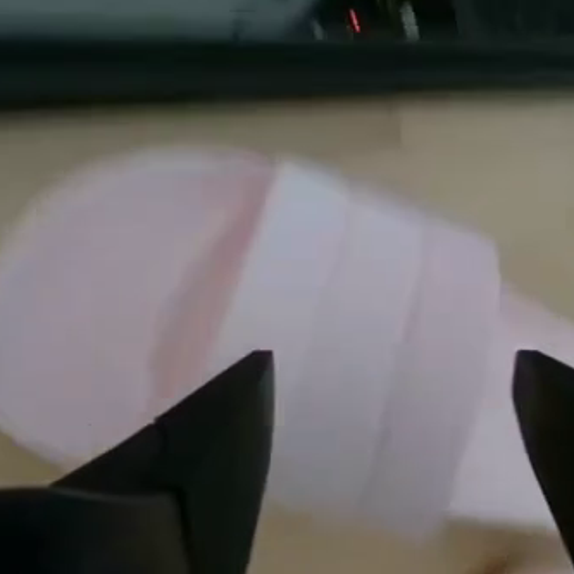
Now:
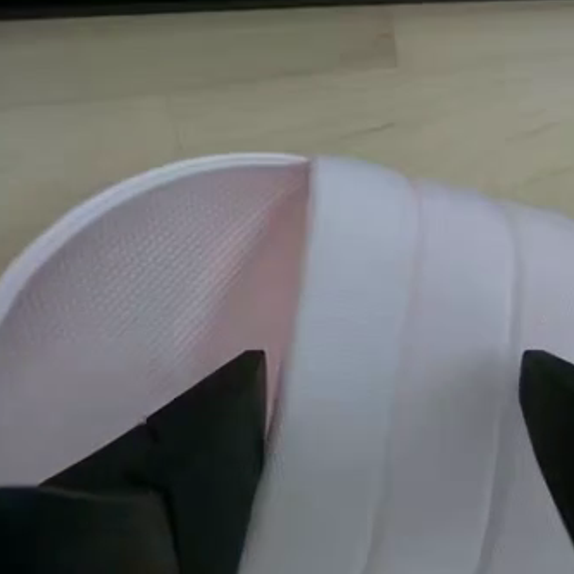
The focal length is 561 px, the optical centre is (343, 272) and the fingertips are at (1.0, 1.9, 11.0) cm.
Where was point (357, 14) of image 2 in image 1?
[367, 107]
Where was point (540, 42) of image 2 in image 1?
[522, 131]
